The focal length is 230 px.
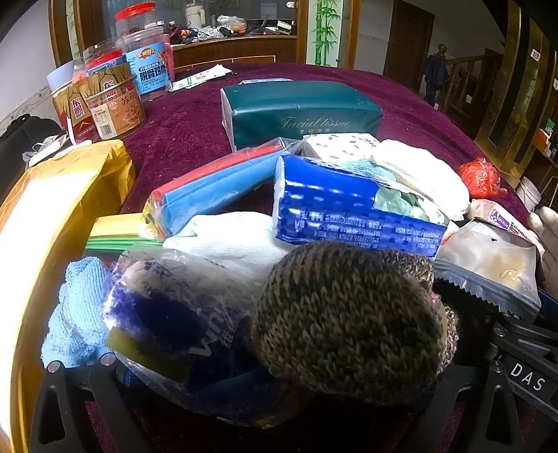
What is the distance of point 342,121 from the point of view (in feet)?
0.609

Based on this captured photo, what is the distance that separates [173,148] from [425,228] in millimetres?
237

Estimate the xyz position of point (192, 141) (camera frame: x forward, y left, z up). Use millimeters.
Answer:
(225, 93, 95)

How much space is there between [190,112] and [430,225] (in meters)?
0.324

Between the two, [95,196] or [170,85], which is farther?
[170,85]

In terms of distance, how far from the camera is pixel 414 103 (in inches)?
14.82

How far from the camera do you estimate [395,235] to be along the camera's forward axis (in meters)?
0.076

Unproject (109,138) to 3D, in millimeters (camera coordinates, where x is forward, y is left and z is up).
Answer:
(246, 243, 134)

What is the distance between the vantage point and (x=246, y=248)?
0.084 meters

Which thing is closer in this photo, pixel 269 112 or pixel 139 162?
pixel 269 112

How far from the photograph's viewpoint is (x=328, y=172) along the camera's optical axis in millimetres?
78

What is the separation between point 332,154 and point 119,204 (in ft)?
0.587

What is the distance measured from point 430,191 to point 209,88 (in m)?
0.407

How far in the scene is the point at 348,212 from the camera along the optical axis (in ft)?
0.239

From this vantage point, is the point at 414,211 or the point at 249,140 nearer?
the point at 414,211

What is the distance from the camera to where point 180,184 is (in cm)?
9.0

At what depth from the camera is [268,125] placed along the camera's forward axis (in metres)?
0.171
